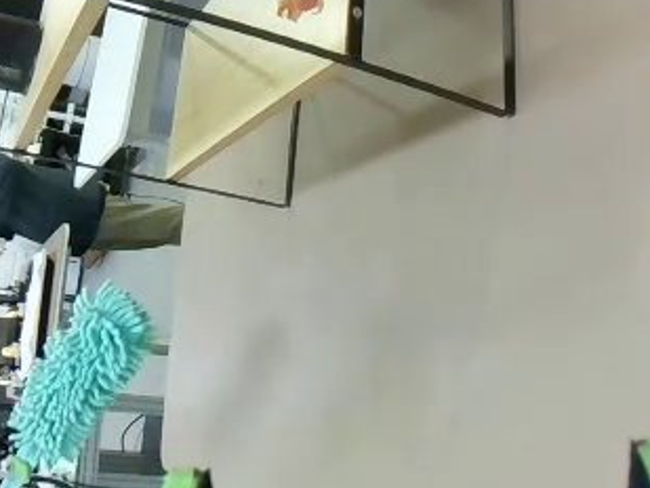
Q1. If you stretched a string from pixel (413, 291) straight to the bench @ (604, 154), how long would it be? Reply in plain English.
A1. My estimate is 25.7 centimetres.

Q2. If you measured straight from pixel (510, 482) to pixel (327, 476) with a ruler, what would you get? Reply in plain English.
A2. 29.8 centimetres or so.

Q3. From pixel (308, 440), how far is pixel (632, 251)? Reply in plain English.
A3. Just about 48.9 centimetres.

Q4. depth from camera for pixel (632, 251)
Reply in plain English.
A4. Maybe 48.3 centimetres.

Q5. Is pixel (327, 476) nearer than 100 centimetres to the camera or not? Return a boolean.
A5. true

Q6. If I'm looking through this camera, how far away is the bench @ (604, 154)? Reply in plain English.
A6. Somewhere near 52.1 centimetres.

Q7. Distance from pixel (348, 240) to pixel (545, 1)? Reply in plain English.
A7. I'd say 36.2 centimetres.

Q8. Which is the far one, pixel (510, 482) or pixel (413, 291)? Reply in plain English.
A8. Pixel (413, 291) is the farther one.

